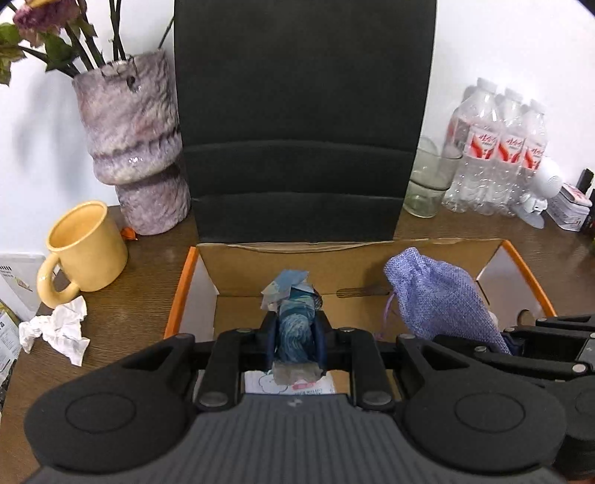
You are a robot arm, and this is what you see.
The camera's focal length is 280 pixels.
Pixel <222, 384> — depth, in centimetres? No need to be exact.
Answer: Roughly 7 cm.
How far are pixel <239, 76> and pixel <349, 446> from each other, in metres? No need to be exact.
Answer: Roughly 0.28 m.
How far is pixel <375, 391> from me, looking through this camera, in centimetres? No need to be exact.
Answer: Roughly 6 cm.
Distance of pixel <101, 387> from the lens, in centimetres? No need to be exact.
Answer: Roughly 5 cm.
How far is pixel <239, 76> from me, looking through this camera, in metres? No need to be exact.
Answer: Roughly 0.23 m.
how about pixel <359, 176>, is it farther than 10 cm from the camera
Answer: Yes.
